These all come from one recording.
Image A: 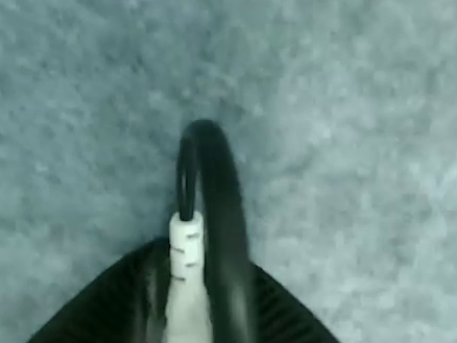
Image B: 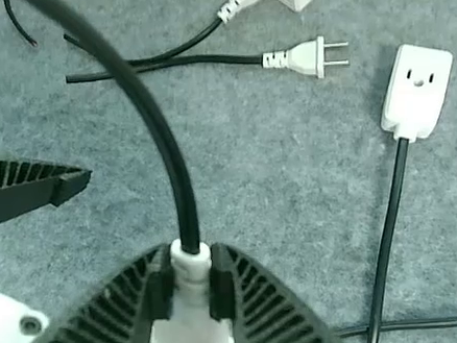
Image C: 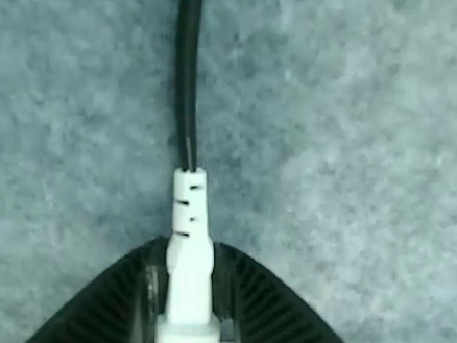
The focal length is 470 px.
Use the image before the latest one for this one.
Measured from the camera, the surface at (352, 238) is 256 millimeters away.
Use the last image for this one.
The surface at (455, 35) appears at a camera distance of 111 millimeters.
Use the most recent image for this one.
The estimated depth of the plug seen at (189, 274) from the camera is 113 millimeters.
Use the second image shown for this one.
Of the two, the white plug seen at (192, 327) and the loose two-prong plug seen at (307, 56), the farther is the loose two-prong plug.
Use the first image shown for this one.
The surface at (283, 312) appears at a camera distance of 100 millimeters.
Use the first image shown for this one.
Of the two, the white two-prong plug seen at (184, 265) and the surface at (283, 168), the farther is the surface at (283, 168).
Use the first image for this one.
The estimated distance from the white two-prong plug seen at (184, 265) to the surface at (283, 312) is 29 millimeters.
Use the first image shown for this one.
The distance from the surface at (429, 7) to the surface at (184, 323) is 99 millimeters.
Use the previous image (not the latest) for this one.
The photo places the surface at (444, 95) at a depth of 275 millimeters.
